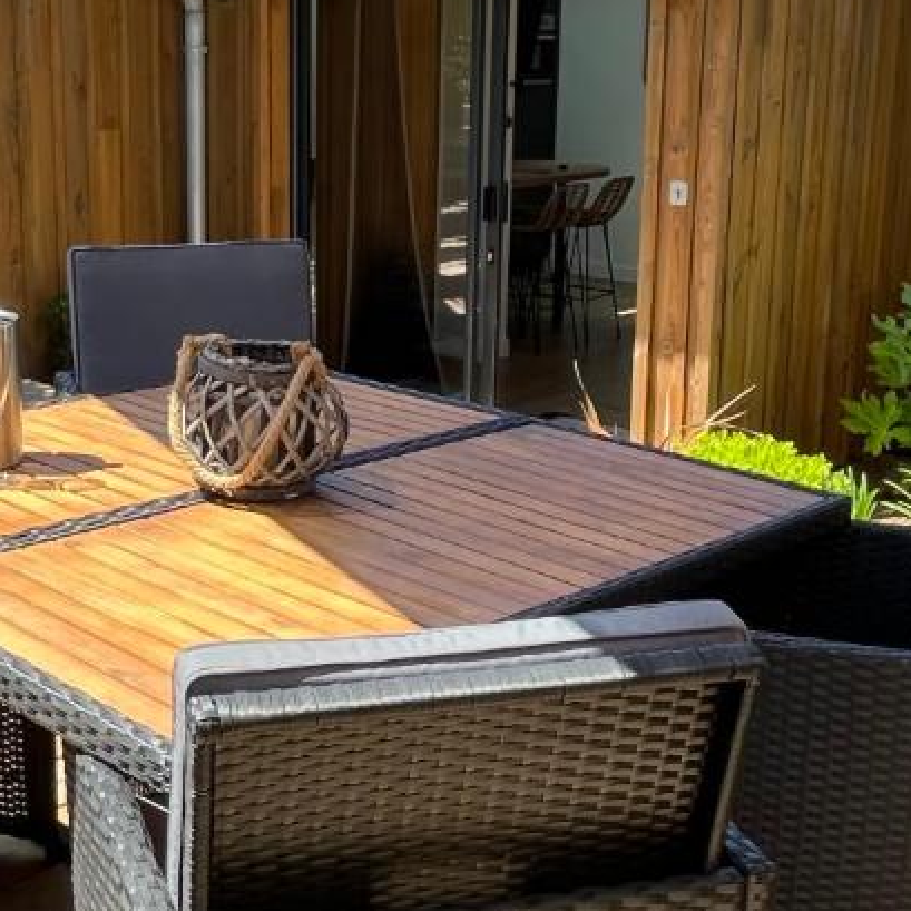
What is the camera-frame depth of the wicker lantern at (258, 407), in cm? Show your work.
Opposite edges: (166, 417), (349, 417)
Physical span parallel to the image plane ≈ 25.1 cm
Apparent span = 349 − 166 = 183 px
Focal length ≈ 1610 px
Distance from the camera = focal length × physical span / apparent span = 1610 × 25.1 / 183 = 220.8 cm
